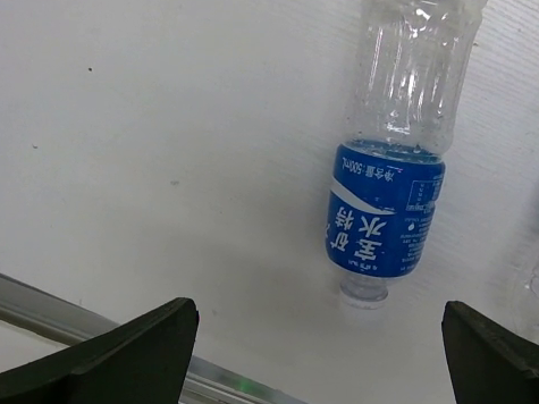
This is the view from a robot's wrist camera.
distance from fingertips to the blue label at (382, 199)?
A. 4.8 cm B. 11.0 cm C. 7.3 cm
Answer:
B
